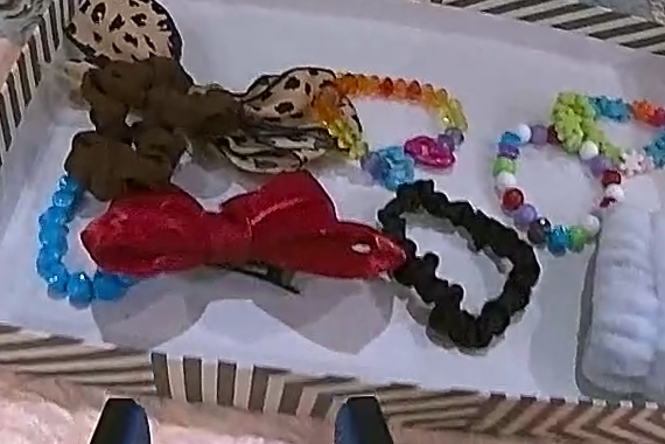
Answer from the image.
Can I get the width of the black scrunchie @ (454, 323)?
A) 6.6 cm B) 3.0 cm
A

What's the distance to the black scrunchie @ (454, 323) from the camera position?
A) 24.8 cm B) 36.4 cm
A

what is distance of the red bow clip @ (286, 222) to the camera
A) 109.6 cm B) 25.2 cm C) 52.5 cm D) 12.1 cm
B

